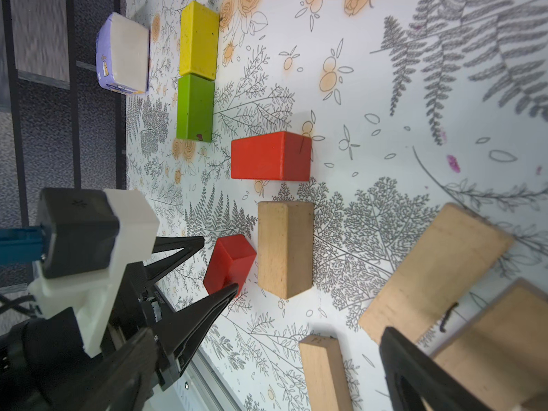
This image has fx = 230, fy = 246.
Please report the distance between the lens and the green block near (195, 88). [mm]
Roughly 244 millimeters.
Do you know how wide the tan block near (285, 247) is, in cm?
Roughly 4 centimeters.
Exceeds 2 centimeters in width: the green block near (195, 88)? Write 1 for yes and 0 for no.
1
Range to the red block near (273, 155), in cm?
Roughly 15 centimeters.
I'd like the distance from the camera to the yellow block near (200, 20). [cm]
Roughly 23 centimeters.
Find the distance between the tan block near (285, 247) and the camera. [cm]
Roughly 15 centimeters.
